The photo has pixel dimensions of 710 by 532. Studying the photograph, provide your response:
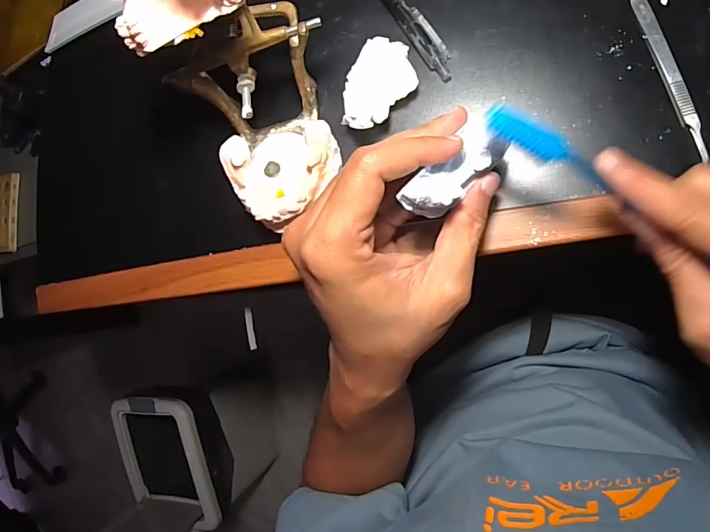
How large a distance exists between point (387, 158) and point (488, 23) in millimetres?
139

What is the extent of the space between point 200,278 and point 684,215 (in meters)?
0.283

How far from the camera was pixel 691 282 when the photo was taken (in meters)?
0.178

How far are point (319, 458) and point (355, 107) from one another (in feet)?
0.846

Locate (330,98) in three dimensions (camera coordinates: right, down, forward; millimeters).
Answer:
(-19, -104, 290)

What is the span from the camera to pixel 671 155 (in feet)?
0.762

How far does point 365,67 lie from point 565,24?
0.128 metres

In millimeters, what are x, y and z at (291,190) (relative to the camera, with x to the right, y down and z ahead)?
(-39, -44, 282)

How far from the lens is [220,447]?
0.896 metres

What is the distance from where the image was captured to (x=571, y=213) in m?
0.246

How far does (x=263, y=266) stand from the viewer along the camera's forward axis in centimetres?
29.7

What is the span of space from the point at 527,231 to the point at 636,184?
82mm

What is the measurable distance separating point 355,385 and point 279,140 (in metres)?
0.153

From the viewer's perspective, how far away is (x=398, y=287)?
0.219 meters

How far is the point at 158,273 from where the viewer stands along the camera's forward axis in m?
0.321

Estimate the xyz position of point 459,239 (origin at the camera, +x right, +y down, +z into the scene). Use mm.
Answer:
(50, -13, 224)

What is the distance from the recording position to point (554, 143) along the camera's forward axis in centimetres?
18.9

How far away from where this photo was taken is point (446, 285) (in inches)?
8.73
